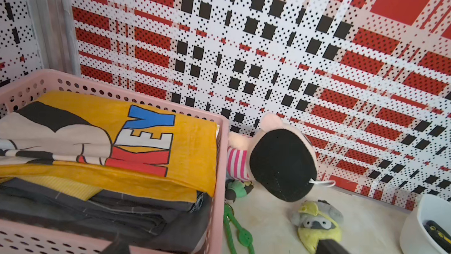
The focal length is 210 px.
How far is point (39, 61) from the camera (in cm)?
38.7
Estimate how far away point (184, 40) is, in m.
0.38
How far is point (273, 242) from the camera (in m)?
0.33
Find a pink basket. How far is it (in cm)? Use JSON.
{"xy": [23, 239], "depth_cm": 20.6}
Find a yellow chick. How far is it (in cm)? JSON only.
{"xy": [317, 218], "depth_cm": 31.8}
